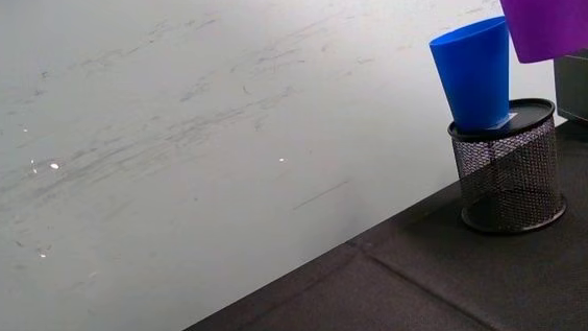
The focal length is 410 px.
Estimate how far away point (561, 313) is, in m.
0.277
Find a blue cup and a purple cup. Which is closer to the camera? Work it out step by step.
Blue cup: at (471, 54), depth: about 33.0 cm
Purple cup: at (549, 15), depth: about 26.7 cm
Compare the depths: 26.7 < 33.0
Closer: purple cup
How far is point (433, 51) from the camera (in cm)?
35.1
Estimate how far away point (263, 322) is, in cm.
39.6
